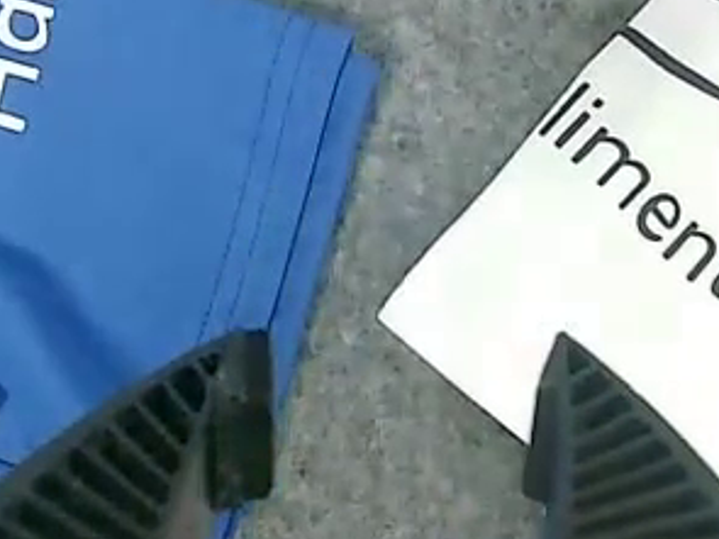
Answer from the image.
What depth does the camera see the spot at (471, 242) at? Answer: 29.2 cm.
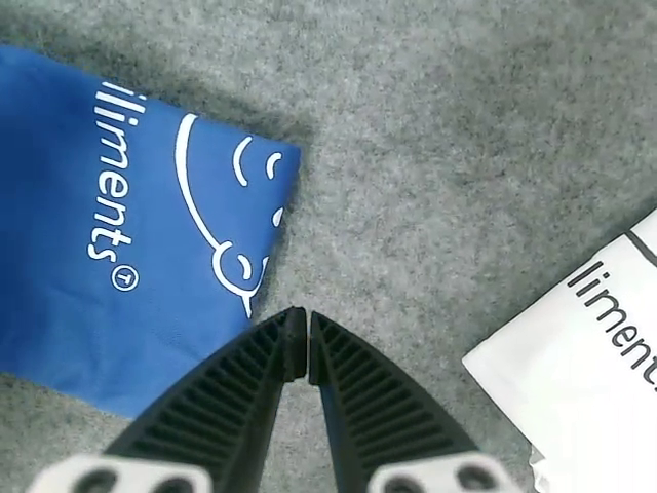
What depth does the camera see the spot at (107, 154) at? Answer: 21.2 cm.
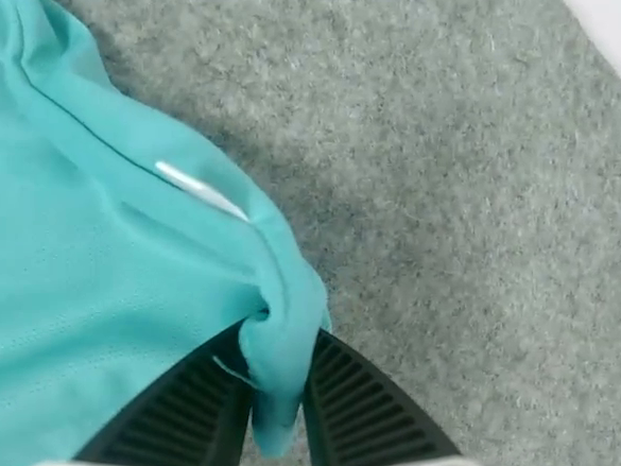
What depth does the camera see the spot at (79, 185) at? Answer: 14.0 cm.
